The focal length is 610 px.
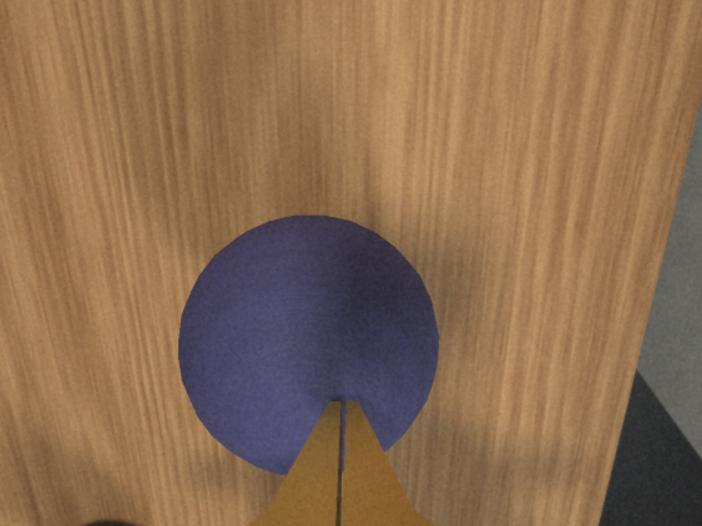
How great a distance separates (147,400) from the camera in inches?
7.38

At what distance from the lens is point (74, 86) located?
0.148 m

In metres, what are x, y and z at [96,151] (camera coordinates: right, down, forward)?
(-0.063, -0.028, 0.155)

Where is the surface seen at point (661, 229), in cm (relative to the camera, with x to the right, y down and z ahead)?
(8.3, -0.9, 16.4)

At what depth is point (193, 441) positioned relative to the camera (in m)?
0.194

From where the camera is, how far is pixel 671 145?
154 millimetres

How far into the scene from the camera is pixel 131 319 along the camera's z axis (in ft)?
0.575

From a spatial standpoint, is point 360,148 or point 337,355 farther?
point 360,148

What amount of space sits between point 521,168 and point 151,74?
0.308 ft

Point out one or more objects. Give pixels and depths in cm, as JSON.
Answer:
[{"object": "ball", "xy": [306, 337], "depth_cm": 11.4}]

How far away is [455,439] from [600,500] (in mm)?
57

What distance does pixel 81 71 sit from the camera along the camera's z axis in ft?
0.481

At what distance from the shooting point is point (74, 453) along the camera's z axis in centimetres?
19.6

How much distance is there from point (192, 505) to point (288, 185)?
0.117 m

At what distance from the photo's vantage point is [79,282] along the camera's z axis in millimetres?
170

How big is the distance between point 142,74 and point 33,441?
0.122m
